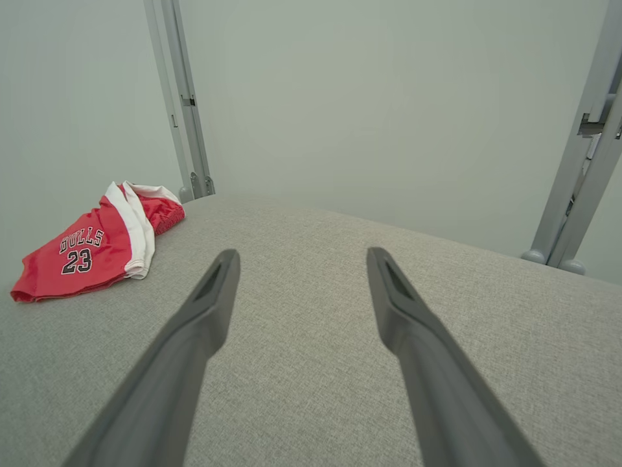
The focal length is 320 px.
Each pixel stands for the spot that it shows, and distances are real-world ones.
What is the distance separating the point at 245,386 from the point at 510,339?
0.224 meters

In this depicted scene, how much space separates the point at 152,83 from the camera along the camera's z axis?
2.728 feet

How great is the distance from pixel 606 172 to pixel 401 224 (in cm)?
37.5

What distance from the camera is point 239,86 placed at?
2.881 ft

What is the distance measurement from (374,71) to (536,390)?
24.73 inches

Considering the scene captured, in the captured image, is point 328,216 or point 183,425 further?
point 328,216

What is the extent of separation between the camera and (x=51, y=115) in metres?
0.656

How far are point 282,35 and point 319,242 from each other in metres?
0.580

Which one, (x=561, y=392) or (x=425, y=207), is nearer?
(x=561, y=392)

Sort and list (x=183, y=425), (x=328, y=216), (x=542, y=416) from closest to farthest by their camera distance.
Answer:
(x=183, y=425) → (x=542, y=416) → (x=328, y=216)

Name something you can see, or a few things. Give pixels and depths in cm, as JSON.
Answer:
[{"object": "garment", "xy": [84, 253], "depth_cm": 38.8}]

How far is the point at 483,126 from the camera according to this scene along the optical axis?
0.609 m

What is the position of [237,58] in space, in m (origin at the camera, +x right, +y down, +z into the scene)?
(-0.197, -0.471, 0.840)

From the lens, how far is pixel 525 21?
1.683 ft

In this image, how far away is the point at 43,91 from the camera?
633mm

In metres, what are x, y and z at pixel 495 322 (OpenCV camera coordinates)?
(0.166, 0.080, 0.297)

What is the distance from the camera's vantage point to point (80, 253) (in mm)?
389

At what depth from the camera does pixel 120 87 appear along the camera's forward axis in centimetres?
76.5
